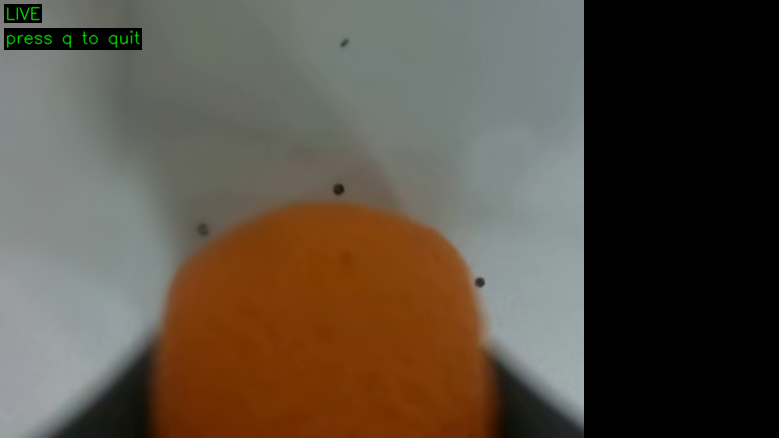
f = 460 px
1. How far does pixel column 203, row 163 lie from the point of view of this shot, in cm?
Approximately 11.9 cm.
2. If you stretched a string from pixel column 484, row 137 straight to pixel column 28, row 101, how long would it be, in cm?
Approximately 11.5 cm.
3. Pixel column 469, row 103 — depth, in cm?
Approximately 11.4 cm.
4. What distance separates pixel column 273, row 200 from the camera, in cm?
Approximately 12.2 cm.
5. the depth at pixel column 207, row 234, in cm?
Approximately 12.5 cm.
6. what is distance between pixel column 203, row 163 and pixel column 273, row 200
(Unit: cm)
Approximately 2.1 cm.
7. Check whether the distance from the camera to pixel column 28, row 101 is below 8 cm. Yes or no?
No.
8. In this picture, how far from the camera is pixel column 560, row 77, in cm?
Approximately 11.2 cm.
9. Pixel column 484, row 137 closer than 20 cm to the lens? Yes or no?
Yes.
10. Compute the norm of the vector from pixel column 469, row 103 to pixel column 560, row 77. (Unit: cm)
Approximately 2.2 cm.
